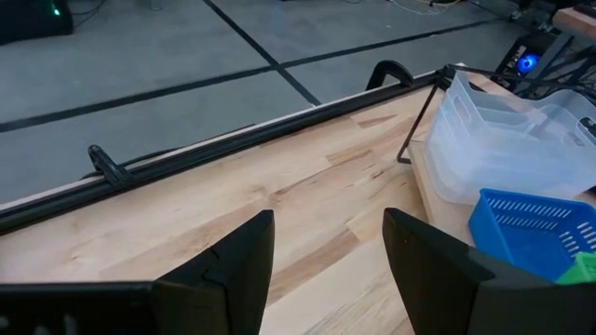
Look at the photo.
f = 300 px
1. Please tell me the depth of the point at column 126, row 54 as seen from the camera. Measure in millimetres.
around 2108 millimetres
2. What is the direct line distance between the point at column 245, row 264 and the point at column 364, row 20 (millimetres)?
around 3760 millimetres
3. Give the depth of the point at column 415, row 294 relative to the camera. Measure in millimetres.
around 82 millimetres
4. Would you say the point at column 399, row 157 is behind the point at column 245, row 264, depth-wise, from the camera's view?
yep
